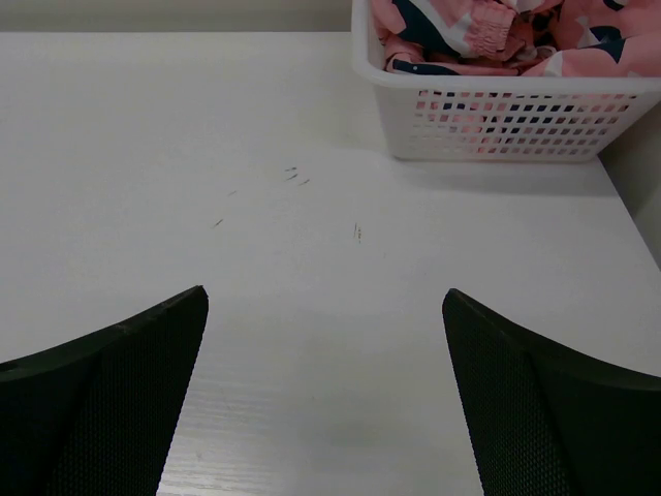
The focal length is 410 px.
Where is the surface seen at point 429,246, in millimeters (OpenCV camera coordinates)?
(70, 1, 320)

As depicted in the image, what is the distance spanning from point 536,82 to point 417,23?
0.142 m

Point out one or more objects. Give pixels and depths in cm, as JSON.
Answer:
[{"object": "shorts", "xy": [485, 30], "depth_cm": 36.1}, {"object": "basket", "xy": [496, 124], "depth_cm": 33.0}]

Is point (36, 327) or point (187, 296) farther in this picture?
point (36, 327)

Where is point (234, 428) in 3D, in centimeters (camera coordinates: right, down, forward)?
(-6.3, 11.0, 24.1)

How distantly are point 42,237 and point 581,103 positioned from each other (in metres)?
0.442

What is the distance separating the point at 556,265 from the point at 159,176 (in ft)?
1.147

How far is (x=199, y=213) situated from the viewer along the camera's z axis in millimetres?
347

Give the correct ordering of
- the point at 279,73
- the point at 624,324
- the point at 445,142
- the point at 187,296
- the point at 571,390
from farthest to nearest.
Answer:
the point at 279,73 → the point at 445,142 → the point at 624,324 → the point at 187,296 → the point at 571,390

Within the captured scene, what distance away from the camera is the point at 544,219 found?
1.094 ft

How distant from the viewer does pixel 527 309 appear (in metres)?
0.285

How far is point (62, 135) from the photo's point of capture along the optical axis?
418 mm

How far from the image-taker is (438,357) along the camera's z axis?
26.6cm

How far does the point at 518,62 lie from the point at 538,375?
394 mm

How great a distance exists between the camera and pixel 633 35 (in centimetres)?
33.0

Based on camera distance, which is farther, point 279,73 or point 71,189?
point 279,73

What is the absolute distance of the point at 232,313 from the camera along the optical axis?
0.289 m

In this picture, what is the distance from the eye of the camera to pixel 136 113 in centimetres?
43.9
